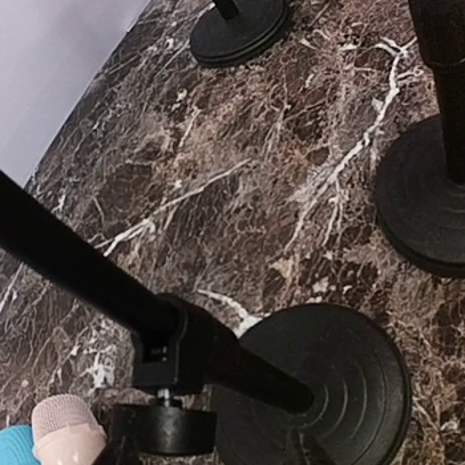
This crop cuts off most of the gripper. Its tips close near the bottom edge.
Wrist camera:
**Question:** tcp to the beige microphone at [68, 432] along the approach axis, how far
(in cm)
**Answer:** approximately 10.9 centimetres

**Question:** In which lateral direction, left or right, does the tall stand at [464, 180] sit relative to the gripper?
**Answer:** right

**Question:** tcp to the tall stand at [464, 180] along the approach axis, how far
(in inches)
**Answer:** approximately 5.8 inches

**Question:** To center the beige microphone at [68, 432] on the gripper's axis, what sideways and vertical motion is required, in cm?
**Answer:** left: 8.3 centimetres and down: 13.3 centimetres

